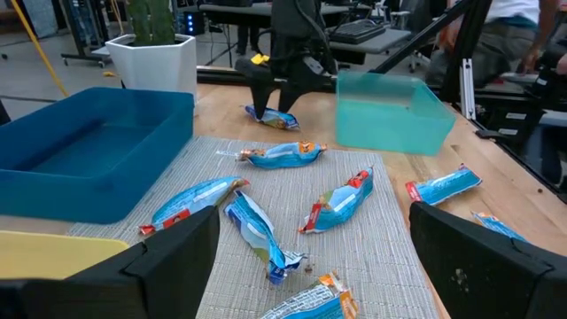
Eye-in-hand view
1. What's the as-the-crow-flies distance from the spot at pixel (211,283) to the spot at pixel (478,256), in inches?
9.3 in
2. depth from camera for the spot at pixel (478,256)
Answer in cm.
7.2 cm
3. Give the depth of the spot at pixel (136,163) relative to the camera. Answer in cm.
32.0 cm
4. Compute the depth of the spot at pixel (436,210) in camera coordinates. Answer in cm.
9.5 cm
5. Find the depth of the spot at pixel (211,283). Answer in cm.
25.8 cm
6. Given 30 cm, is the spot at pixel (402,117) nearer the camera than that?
no
